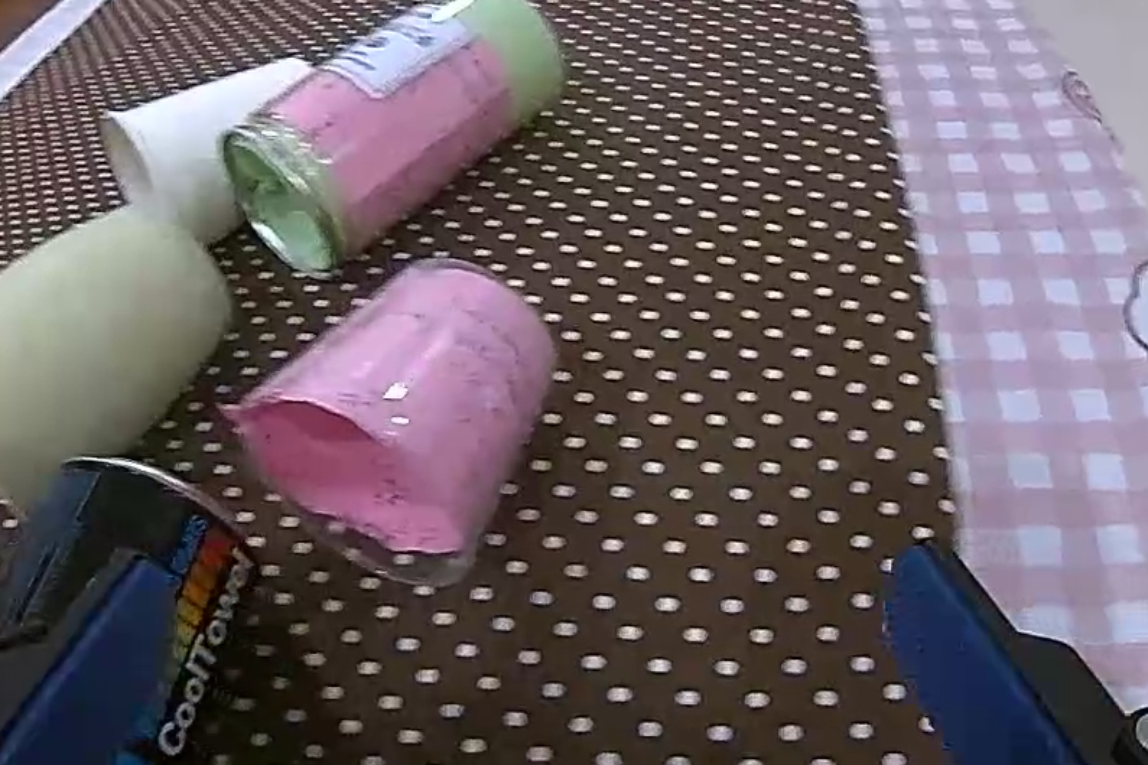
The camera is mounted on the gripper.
To place a cup beside the white cup at column 166, row 163 on the side away from the pink cup at column 392, row 430, should it go right or left of the white cup at column 166, row 163 in the image?
1. right
2. left
Answer: 2
Relative to the white cup at column 166, row 163, does the pink cup at column 392, row 430 belong to the foreground or the background of the shot?
1. the background
2. the foreground
Answer: 2
If the camera may only move in a straight line, which of the pink cup at column 392, row 430 or the white cup at column 166, row 163 is the longer trip to bump?
1. the pink cup
2. the white cup
Answer: 2
After exchanging the two side halves of this picture, would the right half contain the pink cup at column 392, row 430?
1. yes
2. no
Answer: 1
If a waterline drawn on the image rose steadily from its bottom edge, which of the white cup at column 166, row 163 or the pink cup at column 392, row 430 would it reach first?
1. the pink cup
2. the white cup
Answer: 1
